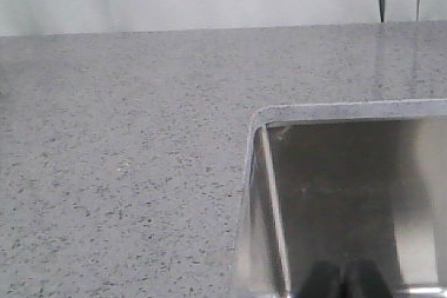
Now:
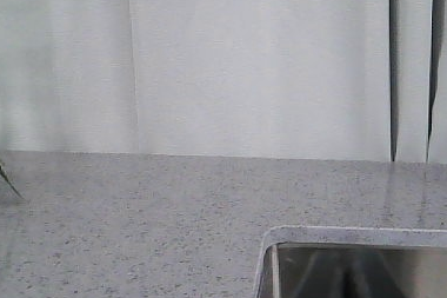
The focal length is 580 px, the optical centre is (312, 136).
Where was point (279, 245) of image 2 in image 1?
[268, 125]
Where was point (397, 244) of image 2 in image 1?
[386, 116]
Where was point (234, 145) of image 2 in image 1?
[215, 15]
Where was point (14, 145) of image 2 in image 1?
out of view
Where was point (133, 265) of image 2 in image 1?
[122, 160]
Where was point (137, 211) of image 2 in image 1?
[120, 99]
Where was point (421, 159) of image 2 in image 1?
[411, 17]
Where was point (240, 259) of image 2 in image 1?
[228, 146]
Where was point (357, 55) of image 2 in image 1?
out of view
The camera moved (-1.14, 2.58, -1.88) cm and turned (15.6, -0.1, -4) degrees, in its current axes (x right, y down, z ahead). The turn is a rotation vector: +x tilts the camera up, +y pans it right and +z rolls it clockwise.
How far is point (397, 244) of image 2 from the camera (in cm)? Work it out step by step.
In image 1: (386, 116)
Lens distortion: small
Corrected for the turn = (386, 116) rotated by (-15.6, 0.1, 4) degrees = (385, 282)
Disparity in y = 282 − 244 = 38 px
Pixels from centre = 282 − 136 = 146 px
Depth = (focal length × move down − pixels from centre × move ahead) ÷ disparity = (580 × 2.58 − 146 × (-1.88)) ÷ 38 = (1496.4 − (-274.48)) ÷ 38 = 1770.88 ÷ 38 = 46.6 cm
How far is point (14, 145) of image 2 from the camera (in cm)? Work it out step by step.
In image 1: out of view, so can't triangulate
Estimated depth ≈ 63.4 cm
